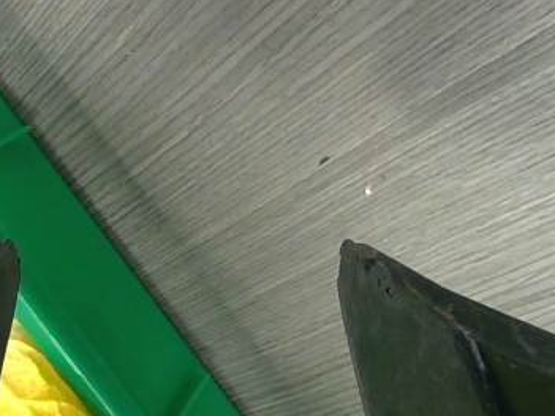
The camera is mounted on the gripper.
need distance the spot at <190, 264> to the spot at <136, 320>
Measure in mm. Reply in plain English.
Answer: Somewhere around 31 mm.
what depth is the spot at <130, 291> at
Measure in mm. Reply in plain English.
Answer: It's about 248 mm away.
How far off is the spot at <310, 89> from whoever took this picture, in mm? Reply in plain English.
Answer: The depth is 197 mm.
How far from the spot at <203, 21> is the spot at <130, 291>, in mm? Reply in plain English.
Answer: They're about 113 mm apart.
Please tell me the depth of the spot at <190, 264> as seen from the camera. Measure in mm. Reply in plain English.
Answer: 247 mm from the camera.
